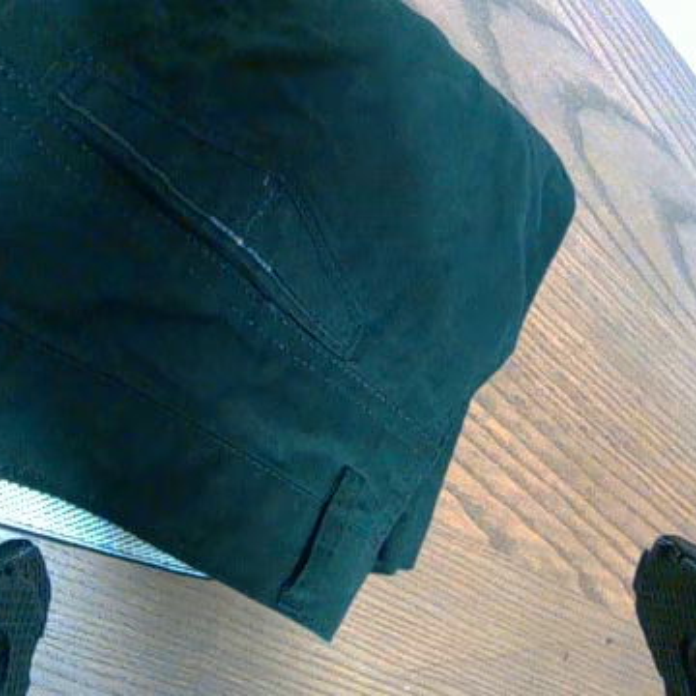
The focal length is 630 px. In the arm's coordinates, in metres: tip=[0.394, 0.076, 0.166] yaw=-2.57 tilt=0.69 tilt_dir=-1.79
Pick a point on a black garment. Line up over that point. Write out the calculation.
Black garment: at (109, 290)
Spot straight below the gripper: (145, 456)
Gap right in the picture ~ -0.012 m
Gap up in the picture ~ 0.052 m
Picture right, in the arm's axes = (cos(yaw), sin(yaw)) = (cos(-2.57), sin(-2.57)) = (-0.841, -0.541)
Picture up, in the arm's axes = (-sin(yaw), cos(yaw)) = (0.541, -0.841)
Move = gap right * picture right + gap up * picture up = -0.012 * (-0.841, -0.541) + 0.052 * (0.541, -0.841) = (0.038, -0.037) m
Target = tip + move = (0.394, 0.076) + (0.038, -0.037) = (0.432, 0.039) m
Distance to move = sqrt(0.038**2 + (-0.037)**2) = 0.053 m
Lined up already (within 0.02 m)? 0.053 >= 0.02, so no
